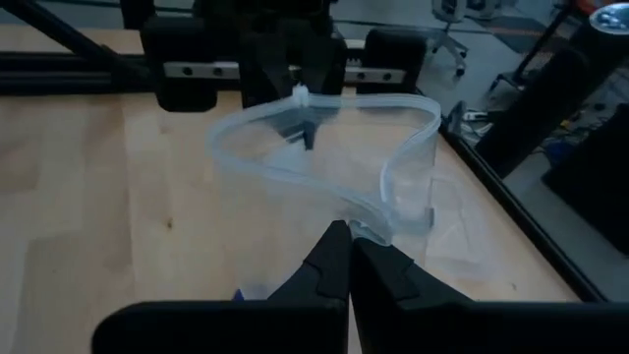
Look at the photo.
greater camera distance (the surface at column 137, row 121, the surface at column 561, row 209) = surface at column 561, row 209
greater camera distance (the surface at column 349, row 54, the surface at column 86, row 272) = surface at column 86, row 272
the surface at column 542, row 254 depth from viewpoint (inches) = 18.2
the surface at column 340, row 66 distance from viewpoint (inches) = 8.5
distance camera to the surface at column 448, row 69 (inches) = 112.0
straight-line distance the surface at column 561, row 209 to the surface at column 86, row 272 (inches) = 88.4
